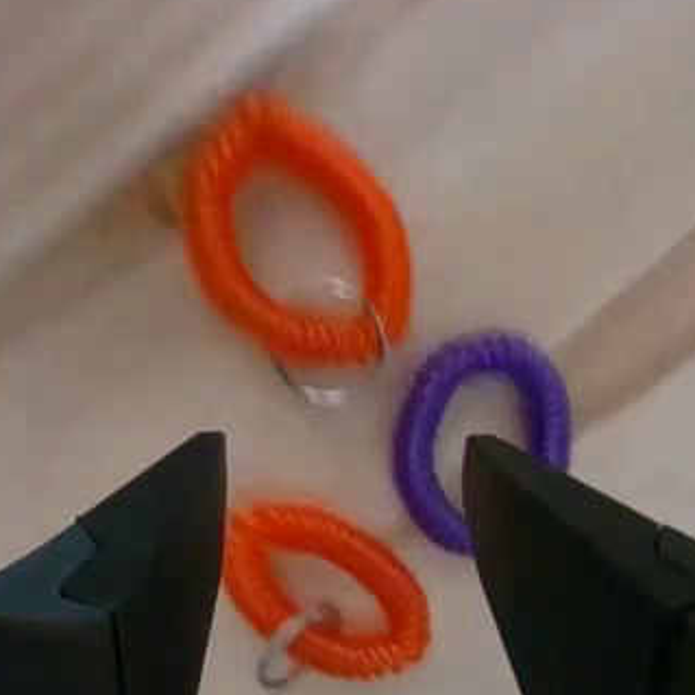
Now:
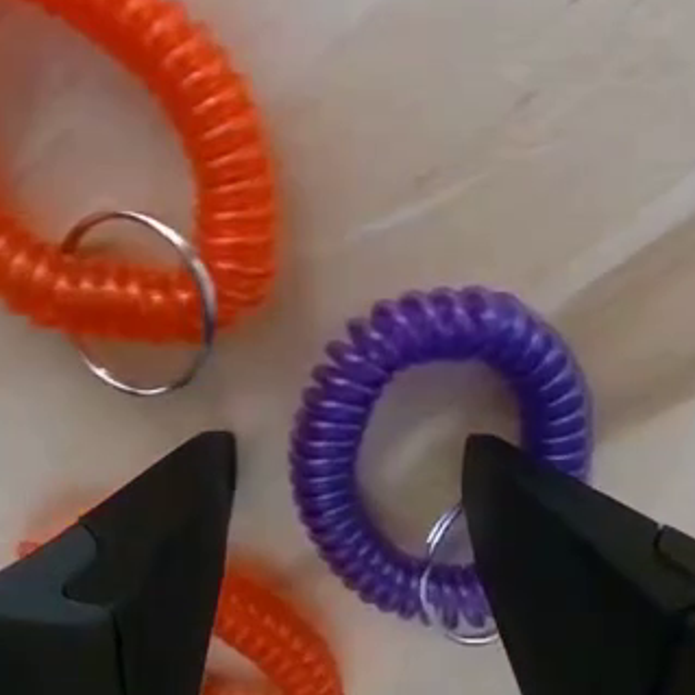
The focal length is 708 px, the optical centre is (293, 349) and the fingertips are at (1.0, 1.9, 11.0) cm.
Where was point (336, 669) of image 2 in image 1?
[426, 602]
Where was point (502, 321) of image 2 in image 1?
[519, 354]
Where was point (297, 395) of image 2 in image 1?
[396, 404]
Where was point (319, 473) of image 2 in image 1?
[408, 457]
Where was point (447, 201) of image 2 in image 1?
[492, 283]
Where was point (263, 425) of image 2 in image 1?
[379, 424]
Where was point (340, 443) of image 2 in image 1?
[422, 436]
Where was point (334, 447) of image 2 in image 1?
[418, 439]
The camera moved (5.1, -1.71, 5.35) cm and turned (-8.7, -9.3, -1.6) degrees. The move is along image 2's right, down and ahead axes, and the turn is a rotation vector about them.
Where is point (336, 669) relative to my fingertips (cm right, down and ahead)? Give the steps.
In image 1: (426, 602)
Lens distortion: small
Corrected for the turn = (426, 602) rotated by (8.7, 9.3, 1.6) degrees = (536, 499)
Disparity in x = 536 - 336 = 200 px
Pixels from centre = 536 - 293 = 243 px
Depth = (focal length * move right - pixels from centre * move ahead) / disparity = (708 * 5.1 - 243 * 5.35) / 200 = (3610.8 - 1300.05) / 200 = 2310.75 / 200 = 11.6 cm
Right of the camera = (x - centre x) * depth / focal length = (336 - 293) * 11.6 / 708 = 0.7 cm
Down from the camera = (y - centre y) * depth / focal length = (669 - 349) * 11.6 / 708 = 5.2 cm
From the fingertips = (right, down, depth) - fingertips = (0.7, 5.2, 11.6) - (1.0, 1.9, 11.0) = (-0.3, 3.3, 0.6) cm
Between the fingers? no
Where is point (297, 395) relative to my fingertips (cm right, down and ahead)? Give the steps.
In image 1: (396, 404)
Lens distortion: small
Corrected for the turn = (396, 404) rotated by (8.7, 9.3, 1.6) degrees = (517, 301)
Disparity in x = 517 - 297 = 220 px
Pixels from centre = 517 - 293 = 224 px
Depth = (focal length * move right - pixels from centre * move ahead) / disparity = (708 * 5.1 - 224 * 5.35) / 220 = (3610.8 - 1198.4) / 220 = 2412.4 / 220 = 11.0 cm
Right of the camera = (x - centre x) * depth / focal length = (297 - 293) * 11.0 / 708 = 0.1 cm
Down from the camera = (y - centre y) * depth / focal length = (395 - 349) * 11.0 / 708 = 0.7 cm
From the fingertips = (right, down, depth) - fingertips = (0.1, 0.7, 11.0) - (1.0, 1.9, 11.0) = (-0.9, -1.2, 0.0) cm
Between the fingers? maybe
